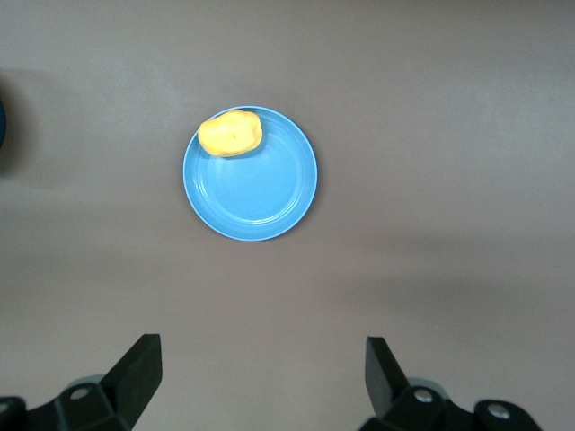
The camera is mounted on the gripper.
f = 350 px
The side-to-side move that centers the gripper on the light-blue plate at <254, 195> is 1.6 inches left.
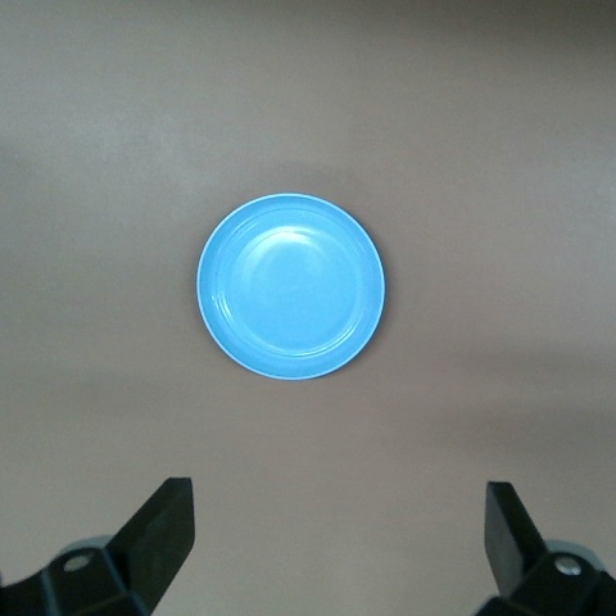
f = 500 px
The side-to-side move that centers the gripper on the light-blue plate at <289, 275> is 3.2 inches left.
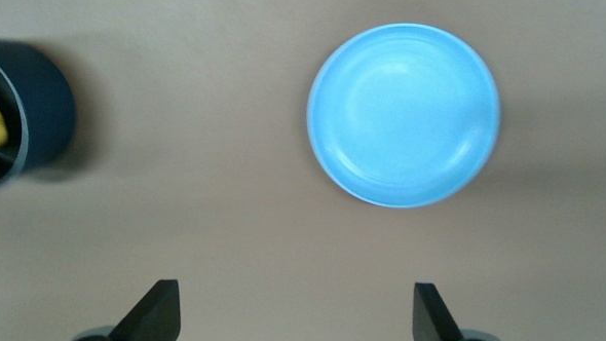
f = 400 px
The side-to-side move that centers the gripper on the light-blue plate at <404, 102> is 3.9 inches right.
